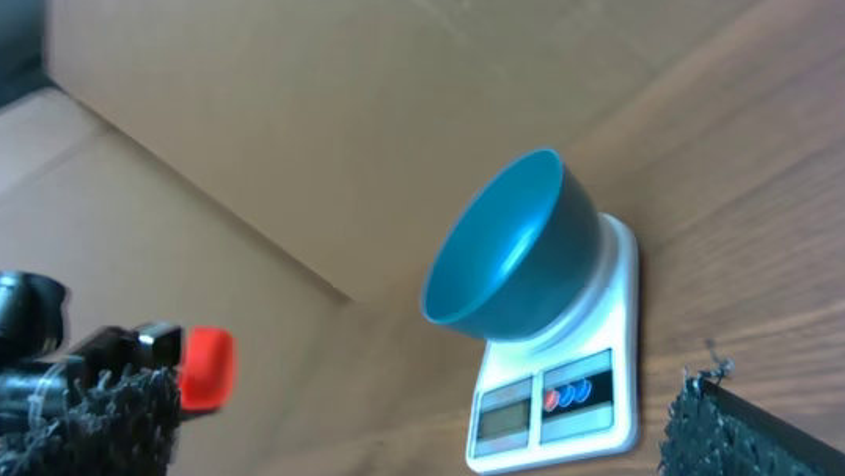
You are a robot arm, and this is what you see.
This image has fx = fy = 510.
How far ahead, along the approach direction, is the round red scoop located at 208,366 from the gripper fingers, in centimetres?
~23.0 cm
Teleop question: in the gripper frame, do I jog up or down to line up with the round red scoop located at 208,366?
Down
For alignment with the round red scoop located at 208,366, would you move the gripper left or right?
Left
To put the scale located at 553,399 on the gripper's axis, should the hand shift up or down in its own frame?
Down
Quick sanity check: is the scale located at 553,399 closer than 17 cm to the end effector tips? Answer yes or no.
No
